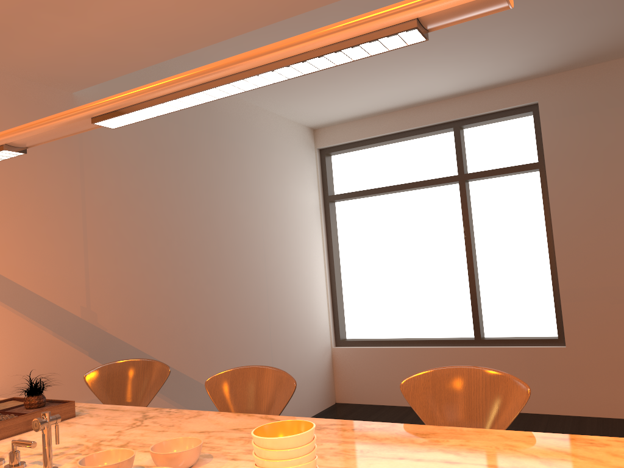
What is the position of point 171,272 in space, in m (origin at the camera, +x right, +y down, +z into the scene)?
(-1.00, 0.27, 3.83)

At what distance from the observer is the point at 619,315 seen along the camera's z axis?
14.8 feet

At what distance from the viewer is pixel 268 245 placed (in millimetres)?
4963

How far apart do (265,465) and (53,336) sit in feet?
7.53

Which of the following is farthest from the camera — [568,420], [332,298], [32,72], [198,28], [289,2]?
[332,298]

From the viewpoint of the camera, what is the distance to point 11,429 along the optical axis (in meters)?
1.86

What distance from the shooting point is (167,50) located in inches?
109

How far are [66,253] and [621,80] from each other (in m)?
4.49

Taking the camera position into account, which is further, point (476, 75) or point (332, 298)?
point (332, 298)

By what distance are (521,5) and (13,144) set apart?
3.14 m

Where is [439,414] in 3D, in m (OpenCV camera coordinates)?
(0.42, 0.60, 1.79)

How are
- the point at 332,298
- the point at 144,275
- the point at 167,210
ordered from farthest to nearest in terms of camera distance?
the point at 332,298, the point at 167,210, the point at 144,275

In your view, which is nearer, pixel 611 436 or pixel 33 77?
pixel 33 77

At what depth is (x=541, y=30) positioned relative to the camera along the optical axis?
12.7ft

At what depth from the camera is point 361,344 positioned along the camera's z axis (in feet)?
18.9

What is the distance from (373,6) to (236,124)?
180cm

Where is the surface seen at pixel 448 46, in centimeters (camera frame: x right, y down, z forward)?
(101, -139, 402)

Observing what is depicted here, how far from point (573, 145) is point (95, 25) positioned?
157 inches

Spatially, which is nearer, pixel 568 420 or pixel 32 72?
pixel 32 72

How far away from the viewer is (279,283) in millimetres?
5060

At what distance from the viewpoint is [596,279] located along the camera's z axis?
4.60 metres

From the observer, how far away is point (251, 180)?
4.84m

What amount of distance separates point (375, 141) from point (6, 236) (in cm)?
384
